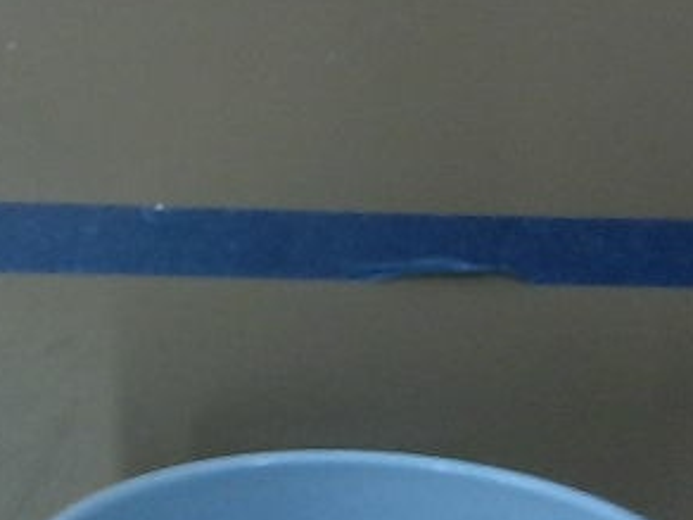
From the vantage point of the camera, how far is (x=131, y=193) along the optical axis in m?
0.158

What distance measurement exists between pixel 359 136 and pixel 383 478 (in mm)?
49

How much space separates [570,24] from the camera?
16.3cm

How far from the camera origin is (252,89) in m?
0.159

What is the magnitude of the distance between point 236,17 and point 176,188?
0.026m

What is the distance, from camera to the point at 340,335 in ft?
0.530

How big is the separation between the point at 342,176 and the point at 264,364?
30mm

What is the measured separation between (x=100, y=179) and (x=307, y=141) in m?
0.030

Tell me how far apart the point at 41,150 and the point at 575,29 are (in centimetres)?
7.9

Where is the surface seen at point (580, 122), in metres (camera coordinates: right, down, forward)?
(0.034, -0.020, 0.164)

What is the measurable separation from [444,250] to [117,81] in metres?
0.053

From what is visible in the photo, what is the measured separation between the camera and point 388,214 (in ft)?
0.528

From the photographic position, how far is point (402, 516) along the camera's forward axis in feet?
0.486

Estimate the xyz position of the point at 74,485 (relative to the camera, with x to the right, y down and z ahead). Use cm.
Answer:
(-4.0, 3.3, 15.9)

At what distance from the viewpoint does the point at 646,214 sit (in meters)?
0.165

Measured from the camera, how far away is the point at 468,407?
16.4 centimetres

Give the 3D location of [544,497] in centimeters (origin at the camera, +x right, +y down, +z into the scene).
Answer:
(2.7, 3.2, 15.0)

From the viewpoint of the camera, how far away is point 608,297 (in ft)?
0.542
